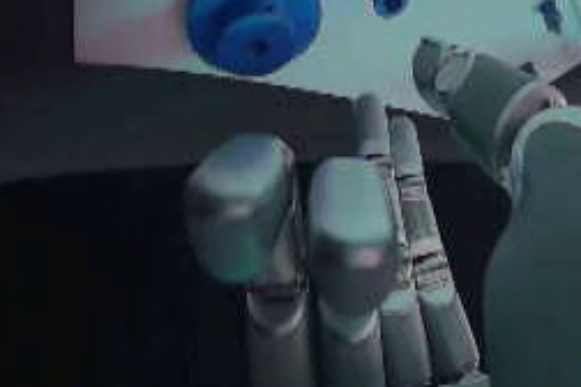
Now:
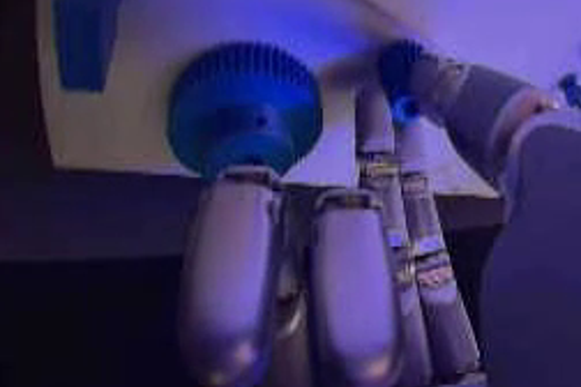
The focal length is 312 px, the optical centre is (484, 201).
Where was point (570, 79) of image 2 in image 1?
[549, 4]
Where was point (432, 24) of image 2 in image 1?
out of view
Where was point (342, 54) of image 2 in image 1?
out of view
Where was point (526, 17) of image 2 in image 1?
out of view
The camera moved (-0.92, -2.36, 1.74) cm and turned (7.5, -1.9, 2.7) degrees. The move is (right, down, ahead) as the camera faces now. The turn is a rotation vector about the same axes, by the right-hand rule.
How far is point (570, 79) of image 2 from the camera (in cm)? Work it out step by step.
Same point in image 1: (549, 4)
Lens distortion: too large to triangulate
Depth ≈ 19.7 cm
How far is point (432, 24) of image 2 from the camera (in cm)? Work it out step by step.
Same point in image 1: out of view, so can't triangulate
Depth ≈ 10.8 cm
